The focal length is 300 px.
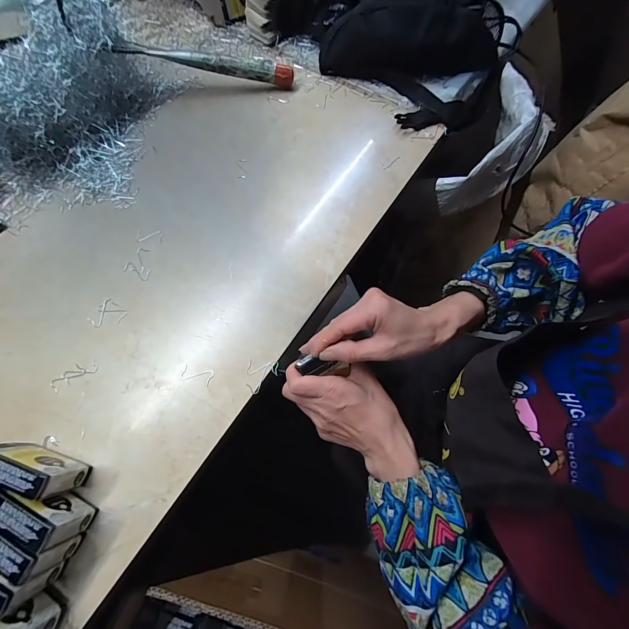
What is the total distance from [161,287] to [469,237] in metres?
0.621

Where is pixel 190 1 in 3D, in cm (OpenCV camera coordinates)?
(-23.4, -59.0, 57.3)

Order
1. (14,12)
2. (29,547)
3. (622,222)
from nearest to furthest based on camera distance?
1. (29,547)
2. (622,222)
3. (14,12)

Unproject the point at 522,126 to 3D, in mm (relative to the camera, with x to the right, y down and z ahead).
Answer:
(319, -290, 468)

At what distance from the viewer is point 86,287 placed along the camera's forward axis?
37.4cm

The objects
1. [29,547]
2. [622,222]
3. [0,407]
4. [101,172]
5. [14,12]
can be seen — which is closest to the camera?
[29,547]

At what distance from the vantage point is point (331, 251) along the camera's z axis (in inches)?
15.46

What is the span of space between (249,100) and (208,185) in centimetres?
16.9

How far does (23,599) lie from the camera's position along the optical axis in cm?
24.2

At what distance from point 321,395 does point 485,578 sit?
0.204m

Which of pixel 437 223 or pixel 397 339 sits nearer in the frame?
pixel 397 339

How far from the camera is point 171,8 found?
22.69 inches

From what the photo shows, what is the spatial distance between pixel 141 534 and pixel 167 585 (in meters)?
0.079

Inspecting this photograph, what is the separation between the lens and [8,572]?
0.230 metres

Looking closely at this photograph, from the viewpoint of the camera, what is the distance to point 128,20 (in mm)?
560

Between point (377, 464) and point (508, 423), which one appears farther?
point (377, 464)

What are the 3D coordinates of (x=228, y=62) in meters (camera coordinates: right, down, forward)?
(-0.129, -0.379, 0.458)

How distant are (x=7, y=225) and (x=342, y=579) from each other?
0.699m

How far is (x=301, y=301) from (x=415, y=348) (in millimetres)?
147

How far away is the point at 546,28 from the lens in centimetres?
91.6

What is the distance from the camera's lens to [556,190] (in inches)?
33.30

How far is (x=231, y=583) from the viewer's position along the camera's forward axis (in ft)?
1.155

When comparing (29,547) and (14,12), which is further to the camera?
(14,12)
